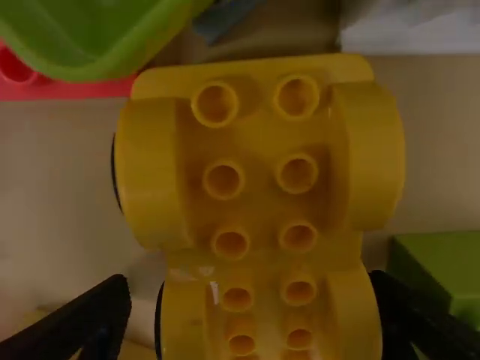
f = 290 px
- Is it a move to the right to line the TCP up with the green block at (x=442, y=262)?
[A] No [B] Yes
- [B] Yes
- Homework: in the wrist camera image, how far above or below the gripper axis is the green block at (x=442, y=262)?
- Up 1.7 centimetres
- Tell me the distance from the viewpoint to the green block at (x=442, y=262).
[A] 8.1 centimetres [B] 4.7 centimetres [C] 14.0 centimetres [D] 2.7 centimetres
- [A] 8.1 centimetres
